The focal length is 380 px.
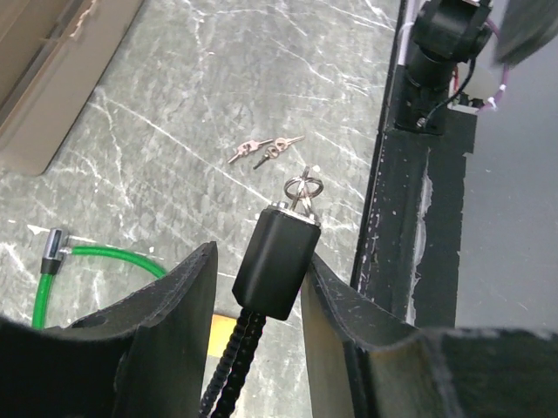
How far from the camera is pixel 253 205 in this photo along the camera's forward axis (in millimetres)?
503

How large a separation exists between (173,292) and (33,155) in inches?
19.85

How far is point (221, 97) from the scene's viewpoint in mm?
570

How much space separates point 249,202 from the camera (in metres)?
0.505

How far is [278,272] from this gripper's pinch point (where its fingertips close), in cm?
3.5

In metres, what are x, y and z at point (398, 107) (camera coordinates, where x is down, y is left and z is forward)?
(-0.147, -0.173, 0.545)

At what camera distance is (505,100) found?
0.554m

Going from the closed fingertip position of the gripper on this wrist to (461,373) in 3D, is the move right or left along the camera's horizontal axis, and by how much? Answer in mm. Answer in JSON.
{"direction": "right", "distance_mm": 23}

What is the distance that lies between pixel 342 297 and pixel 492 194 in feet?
1.602

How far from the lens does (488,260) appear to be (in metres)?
0.467

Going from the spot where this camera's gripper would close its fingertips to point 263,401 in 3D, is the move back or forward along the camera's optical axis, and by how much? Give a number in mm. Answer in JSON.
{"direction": "forward", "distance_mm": 267}

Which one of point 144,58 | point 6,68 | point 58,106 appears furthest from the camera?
point 144,58

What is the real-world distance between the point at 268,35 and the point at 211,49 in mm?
96

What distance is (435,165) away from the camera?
0.515 m

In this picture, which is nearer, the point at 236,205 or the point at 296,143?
the point at 236,205

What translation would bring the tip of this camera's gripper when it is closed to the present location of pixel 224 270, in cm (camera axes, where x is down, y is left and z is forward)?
(5.9, 6.1, 32.2)

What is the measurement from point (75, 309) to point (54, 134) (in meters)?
0.243

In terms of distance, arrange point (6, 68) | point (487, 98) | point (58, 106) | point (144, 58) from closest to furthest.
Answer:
point (6, 68) < point (58, 106) < point (487, 98) < point (144, 58)

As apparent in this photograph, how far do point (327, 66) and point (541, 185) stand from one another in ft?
1.139

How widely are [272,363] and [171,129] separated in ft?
1.154

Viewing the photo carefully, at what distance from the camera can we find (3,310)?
458mm

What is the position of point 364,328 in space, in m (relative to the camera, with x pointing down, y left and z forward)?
(0.023, -0.016, 0.072)

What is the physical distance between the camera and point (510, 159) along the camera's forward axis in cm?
51.8

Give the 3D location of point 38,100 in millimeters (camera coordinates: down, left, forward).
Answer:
(-137, 302, 468)

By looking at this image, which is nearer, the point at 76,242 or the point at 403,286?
the point at 403,286

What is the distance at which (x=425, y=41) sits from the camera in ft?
1.515
